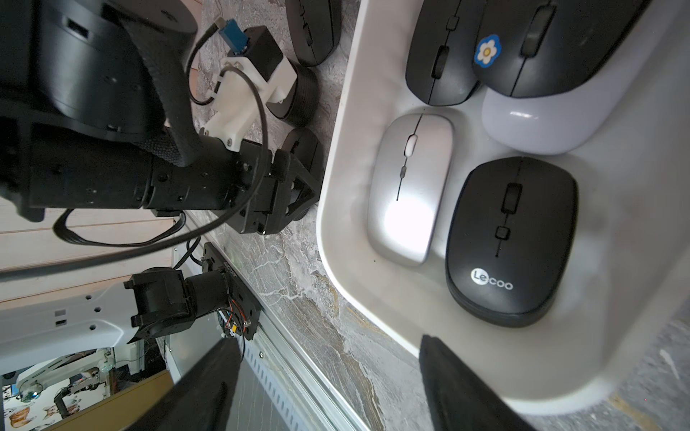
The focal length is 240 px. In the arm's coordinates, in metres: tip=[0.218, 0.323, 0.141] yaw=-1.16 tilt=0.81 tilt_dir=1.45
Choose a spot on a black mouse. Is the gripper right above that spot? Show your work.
Black mouse: at (511, 234)
Going straight down, the gripper lands at: (439, 273)
Offset right in the picture ≈ 0.045 m
Offset up in the picture ≈ 0.037 m
Picture right, in the arm's axes = (cos(yaw), sin(yaw)) = (cos(-1.16), sin(-1.16)) = (0.399, -0.917)
Picture up, in the arm's axes = (-sin(yaw), cos(yaw)) = (0.917, 0.399)
Move = offset right × picture right + offset up × picture up = 0.045 × (0.399, -0.917) + 0.037 × (0.917, 0.399) = (0.052, -0.027) m
Target = tip + move = (0.218, 0.323) + (0.052, -0.027) = (0.270, 0.296) m
Length of the move = √(0.052² + (-0.027)²) = 0.059 m
Lined up (within 0.02 m)? 0.059 ≥ 0.02, so no
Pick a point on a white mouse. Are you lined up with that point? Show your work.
White mouse: at (550, 124)
Going straight down, the gripper lands at: (439, 273)
Offset right in the picture ≈ 0.057 m
Offset up in the picture ≈ 0.093 m
Picture right, in the arm's axes = (cos(yaw), sin(yaw)) = (cos(-1.16), sin(-1.16)) = (0.399, -0.917)
Picture up, in the arm's axes = (-sin(yaw), cos(yaw)) = (0.917, 0.399)
Move = offset right × picture right + offset up × picture up = 0.057 × (0.399, -0.917) + 0.093 × (0.917, 0.399) = (0.108, -0.015) m
Target = tip + move = (0.218, 0.323) + (0.108, -0.015) = (0.326, 0.308) m
Length of the move = √(0.108² + (-0.015)²) = 0.109 m
Lined up (within 0.02 m)? 0.109 ≥ 0.02, so no
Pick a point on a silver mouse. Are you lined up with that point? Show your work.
Silver mouse: at (415, 150)
Going straight down, the gripper lands at: (439, 273)
Offset right in the picture ≈ -0.014 m
Offset up in the picture ≈ 0.086 m
Picture right, in the arm's axes = (cos(yaw), sin(yaw)) = (cos(-1.16), sin(-1.16)) = (0.399, -0.917)
Picture up, in the arm's axes = (-sin(yaw), cos(yaw)) = (0.917, 0.399)
Move = offset right × picture right + offset up × picture up = -0.014 × (0.399, -0.917) + 0.086 × (0.917, 0.399) = (0.073, 0.047) m
Target = tip + move = (0.218, 0.323) + (0.073, 0.047) = (0.291, 0.370) m
Length of the move = √(0.073² + 0.047²) = 0.087 m
Lined up (within 0.02 m)? 0.087 ≥ 0.02, so no
